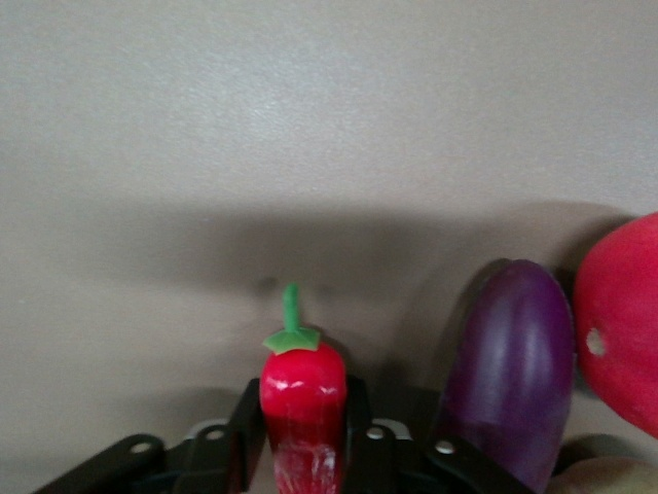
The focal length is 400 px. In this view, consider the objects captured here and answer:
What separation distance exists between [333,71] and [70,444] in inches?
6.57

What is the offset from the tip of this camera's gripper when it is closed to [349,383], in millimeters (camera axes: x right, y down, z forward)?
(17, -13, -14)

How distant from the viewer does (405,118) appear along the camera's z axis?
135mm

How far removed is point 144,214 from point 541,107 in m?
0.142

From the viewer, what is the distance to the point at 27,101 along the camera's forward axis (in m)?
0.128

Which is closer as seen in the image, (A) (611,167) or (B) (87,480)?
(B) (87,480)

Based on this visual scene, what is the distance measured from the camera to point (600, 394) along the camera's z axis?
0.129 metres

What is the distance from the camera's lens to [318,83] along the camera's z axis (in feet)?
0.432

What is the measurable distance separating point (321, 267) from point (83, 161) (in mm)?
87

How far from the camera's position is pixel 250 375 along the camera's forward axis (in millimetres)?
149

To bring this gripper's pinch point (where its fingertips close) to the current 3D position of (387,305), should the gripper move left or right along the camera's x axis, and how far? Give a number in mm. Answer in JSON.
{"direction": "right", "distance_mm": 31}

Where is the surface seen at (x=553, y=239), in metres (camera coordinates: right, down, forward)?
(0.082, -0.005, 0.146)

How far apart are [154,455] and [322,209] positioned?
0.089 meters

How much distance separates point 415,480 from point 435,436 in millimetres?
32

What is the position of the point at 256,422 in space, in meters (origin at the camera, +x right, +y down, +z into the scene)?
(-0.026, 0.060, 0.138)

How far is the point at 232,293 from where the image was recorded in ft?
0.469

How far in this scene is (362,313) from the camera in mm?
147

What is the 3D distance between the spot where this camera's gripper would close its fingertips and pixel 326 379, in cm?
4.0

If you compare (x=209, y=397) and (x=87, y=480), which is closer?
(x=87, y=480)

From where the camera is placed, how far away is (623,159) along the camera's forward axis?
0.142 meters

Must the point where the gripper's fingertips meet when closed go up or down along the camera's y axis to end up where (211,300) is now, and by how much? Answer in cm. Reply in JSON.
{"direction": "up", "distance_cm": 4.5}

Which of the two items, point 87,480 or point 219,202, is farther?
point 219,202

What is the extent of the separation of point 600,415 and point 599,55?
13.8 centimetres

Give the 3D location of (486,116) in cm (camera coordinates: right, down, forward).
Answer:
(5.3, -4.6, 13.7)

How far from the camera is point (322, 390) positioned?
129mm
